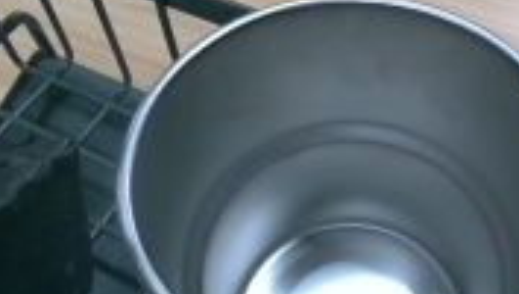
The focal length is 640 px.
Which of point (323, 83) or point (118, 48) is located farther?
point (118, 48)

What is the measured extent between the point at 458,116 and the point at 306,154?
0.128ft

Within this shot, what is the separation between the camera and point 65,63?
0.250 m

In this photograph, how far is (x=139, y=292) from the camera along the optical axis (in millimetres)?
213

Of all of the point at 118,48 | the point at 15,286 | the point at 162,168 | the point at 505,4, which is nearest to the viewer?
the point at 15,286

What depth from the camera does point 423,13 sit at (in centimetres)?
12.6

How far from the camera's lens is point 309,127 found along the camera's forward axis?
15.2 cm

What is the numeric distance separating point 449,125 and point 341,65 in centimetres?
2.8

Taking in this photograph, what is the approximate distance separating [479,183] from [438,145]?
0.013 m

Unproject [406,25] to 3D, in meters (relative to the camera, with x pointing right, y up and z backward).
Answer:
(0.031, 0.026, -0.130)

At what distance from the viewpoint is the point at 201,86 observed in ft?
0.433

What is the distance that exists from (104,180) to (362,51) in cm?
12.3

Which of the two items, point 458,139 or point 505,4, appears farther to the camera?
point 505,4

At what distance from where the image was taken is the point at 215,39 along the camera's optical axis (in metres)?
0.129

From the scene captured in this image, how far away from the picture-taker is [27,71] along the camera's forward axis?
245 mm

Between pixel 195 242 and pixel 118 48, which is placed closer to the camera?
pixel 195 242

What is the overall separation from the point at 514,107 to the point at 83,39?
0.803ft

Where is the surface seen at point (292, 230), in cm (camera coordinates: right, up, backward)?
(0.9, -2.1, -16.3)

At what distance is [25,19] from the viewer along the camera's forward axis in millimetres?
244

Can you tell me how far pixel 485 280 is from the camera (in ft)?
0.458

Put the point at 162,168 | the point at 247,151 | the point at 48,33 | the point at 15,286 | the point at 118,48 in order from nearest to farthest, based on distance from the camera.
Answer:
the point at 15,286
the point at 162,168
the point at 247,151
the point at 118,48
the point at 48,33

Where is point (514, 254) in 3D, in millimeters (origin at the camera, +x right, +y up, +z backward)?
(52, -22, -125)
